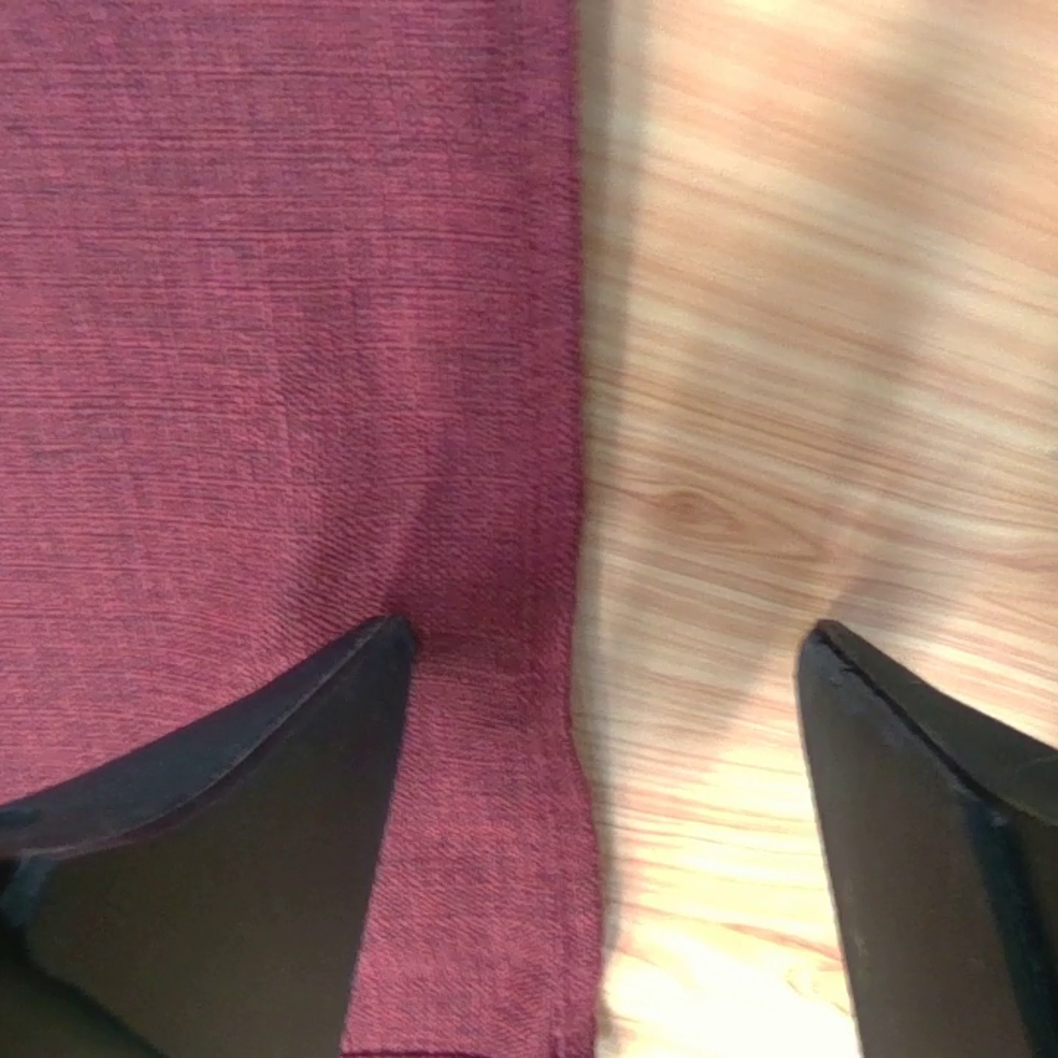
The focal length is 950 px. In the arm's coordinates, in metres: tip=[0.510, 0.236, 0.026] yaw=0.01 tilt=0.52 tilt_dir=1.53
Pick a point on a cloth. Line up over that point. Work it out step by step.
Cloth: at (125, 321)
Where the gripper would land: (596, 626)
Error right in the image ≈ -0.066 m
Error up in the image ≈ 0.050 m
Image right, in the arm's axes = (cos(yaw), sin(yaw)) = (cos(0.01), sin(0.01)) = (1.000, 0.010)
Image up, in the arm's axes = (-sin(yaw), cos(yaw)) = (-0.010, 1.000)
Move = error right · image right + error up · image up = -0.066 · (1.000, 0.010) + 0.050 · (-0.010, 1.000) = (-0.067, 0.049) m
Goal = tip + move = (0.510, 0.236) + (-0.067, 0.049) = (0.443, 0.285) m
Distance to move = √((-0.067)² + 0.049²) = 0.083 m
Lined up before the move (within 0.02 m)? 0.083 ≥ 0.02, so no
